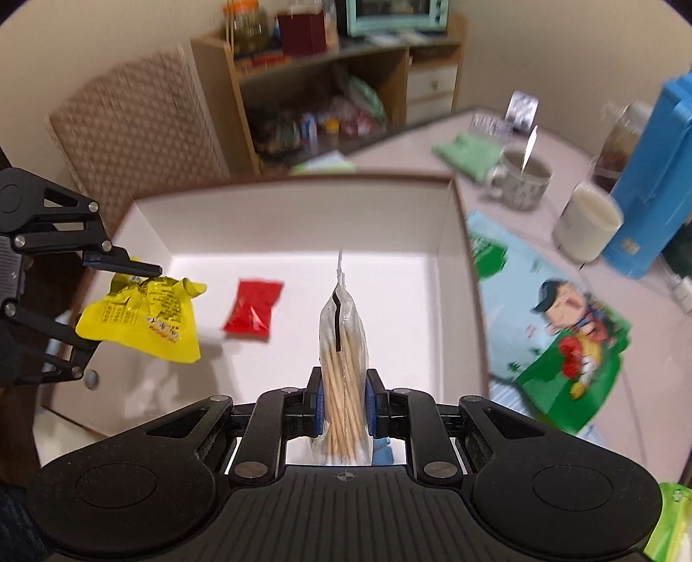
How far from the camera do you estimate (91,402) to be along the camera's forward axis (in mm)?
232

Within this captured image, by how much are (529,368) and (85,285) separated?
423 mm

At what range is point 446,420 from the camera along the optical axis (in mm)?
87

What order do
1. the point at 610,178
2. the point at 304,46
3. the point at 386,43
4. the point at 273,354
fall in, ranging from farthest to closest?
the point at 386,43 → the point at 304,46 → the point at 610,178 → the point at 273,354

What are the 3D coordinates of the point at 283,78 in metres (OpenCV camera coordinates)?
(-0.236, -0.849, 1.014)

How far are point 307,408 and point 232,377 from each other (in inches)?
9.02

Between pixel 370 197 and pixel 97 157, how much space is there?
826mm

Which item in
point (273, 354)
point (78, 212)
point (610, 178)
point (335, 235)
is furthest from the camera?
point (610, 178)

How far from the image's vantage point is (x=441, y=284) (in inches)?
12.56

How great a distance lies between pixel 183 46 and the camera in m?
0.59

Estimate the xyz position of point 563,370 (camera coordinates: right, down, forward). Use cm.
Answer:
(19.3, 6.3, 23.3)

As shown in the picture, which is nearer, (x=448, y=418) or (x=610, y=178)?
(x=448, y=418)

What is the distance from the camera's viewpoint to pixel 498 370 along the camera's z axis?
27.7 centimetres

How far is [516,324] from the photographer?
0.882 feet

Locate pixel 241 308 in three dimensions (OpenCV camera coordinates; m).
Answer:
(-0.106, 0.009, 0.320)

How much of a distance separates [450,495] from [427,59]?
1.34 metres

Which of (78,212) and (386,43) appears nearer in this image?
(78,212)

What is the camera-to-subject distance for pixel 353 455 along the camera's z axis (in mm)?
123

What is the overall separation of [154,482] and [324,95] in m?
1.30

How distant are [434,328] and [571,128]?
3.433 feet

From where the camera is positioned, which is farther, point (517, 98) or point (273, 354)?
point (517, 98)

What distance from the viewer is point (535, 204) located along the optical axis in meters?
0.43

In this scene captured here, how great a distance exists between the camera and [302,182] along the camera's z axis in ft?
0.90
